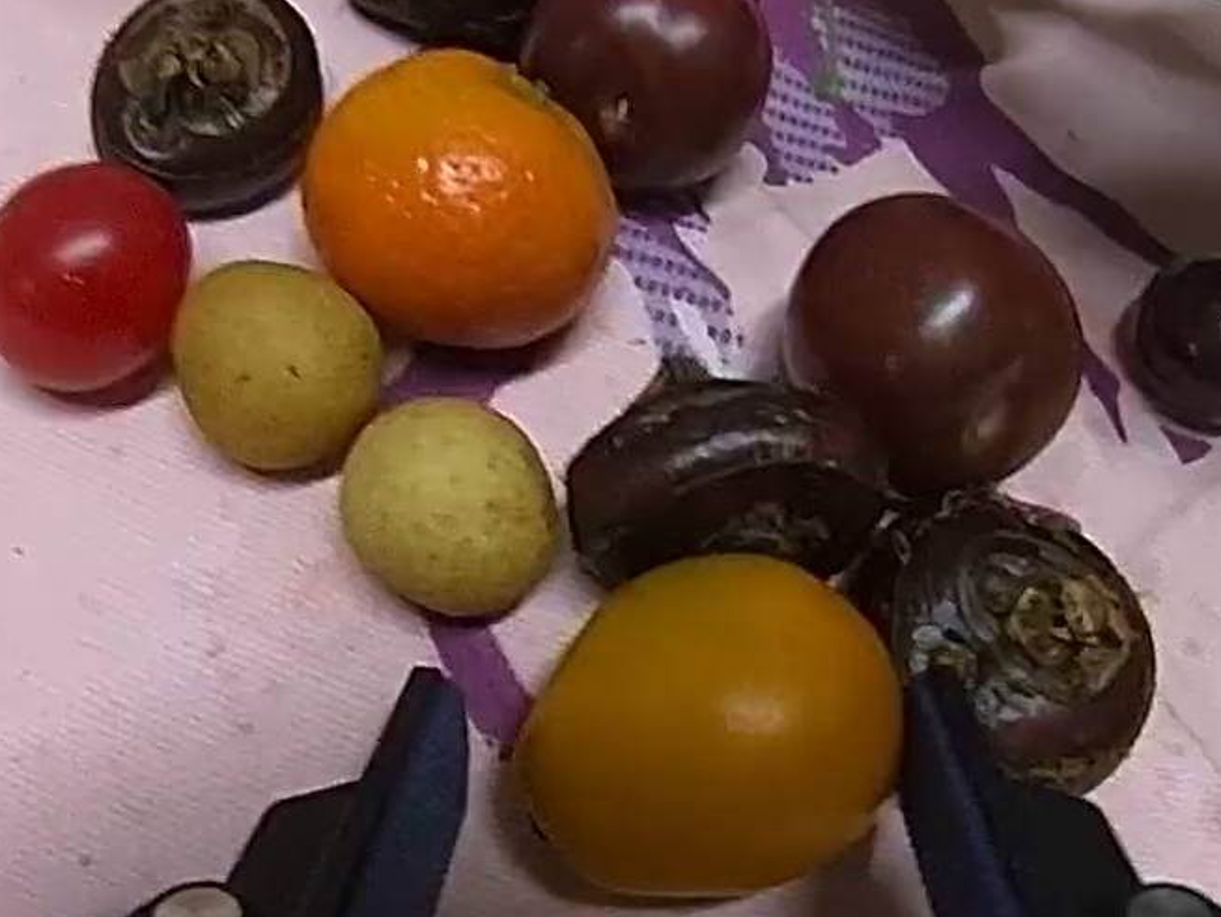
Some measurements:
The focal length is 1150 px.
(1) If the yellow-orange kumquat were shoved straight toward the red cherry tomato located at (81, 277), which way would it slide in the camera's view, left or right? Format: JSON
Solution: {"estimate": "left"}
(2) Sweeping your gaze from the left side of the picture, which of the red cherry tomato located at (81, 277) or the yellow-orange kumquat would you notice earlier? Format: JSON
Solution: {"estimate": "the red cherry tomato"}
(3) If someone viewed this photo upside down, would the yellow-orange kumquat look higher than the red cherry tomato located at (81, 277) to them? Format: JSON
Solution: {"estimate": "yes"}
